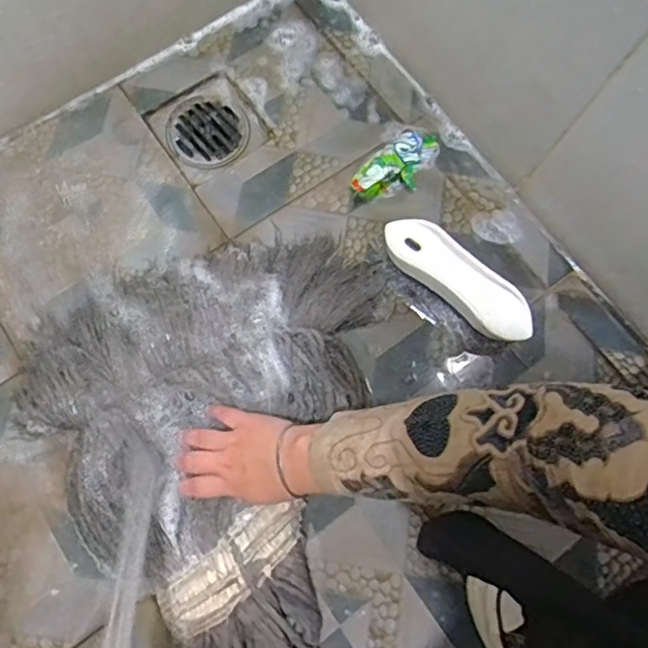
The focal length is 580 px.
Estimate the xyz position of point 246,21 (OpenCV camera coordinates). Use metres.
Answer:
(-0.099, -0.386, 0.710)

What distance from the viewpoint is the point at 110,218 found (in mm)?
643

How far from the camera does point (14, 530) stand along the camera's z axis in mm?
562

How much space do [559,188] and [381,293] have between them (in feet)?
0.69

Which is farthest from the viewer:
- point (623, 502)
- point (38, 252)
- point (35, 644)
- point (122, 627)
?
point (38, 252)

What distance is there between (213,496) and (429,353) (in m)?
0.26

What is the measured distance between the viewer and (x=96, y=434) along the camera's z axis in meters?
0.57

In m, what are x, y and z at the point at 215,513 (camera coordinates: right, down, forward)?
(-0.101, 0.173, 0.549)

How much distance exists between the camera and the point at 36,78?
597 mm

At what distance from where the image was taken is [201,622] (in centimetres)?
52.8

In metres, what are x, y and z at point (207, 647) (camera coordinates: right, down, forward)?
(-0.101, 0.274, 0.518)

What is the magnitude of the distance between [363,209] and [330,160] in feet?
0.24

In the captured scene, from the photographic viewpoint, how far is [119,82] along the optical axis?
68.3cm

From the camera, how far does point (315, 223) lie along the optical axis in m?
0.66

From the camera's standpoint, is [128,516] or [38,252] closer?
[128,516]

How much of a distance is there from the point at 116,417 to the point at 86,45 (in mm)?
406

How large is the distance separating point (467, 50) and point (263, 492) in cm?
48.1

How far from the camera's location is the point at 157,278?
2.037ft

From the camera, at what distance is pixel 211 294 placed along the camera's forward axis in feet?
2.00

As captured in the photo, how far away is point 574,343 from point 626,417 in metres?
0.34

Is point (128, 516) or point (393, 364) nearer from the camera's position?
point (128, 516)

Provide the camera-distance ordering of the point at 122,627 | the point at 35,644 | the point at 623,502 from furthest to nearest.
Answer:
the point at 35,644, the point at 122,627, the point at 623,502

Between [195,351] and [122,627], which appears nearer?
[122,627]
